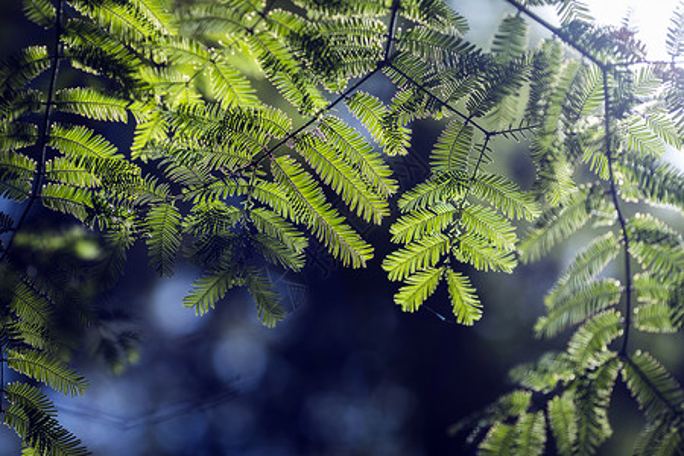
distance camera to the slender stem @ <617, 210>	0.34 meters.
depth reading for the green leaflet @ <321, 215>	0.37 meters.
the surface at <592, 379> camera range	0.33 meters.
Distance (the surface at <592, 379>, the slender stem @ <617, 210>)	0.10 meters.
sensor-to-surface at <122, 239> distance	0.40 meters.
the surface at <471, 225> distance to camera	0.38 meters.
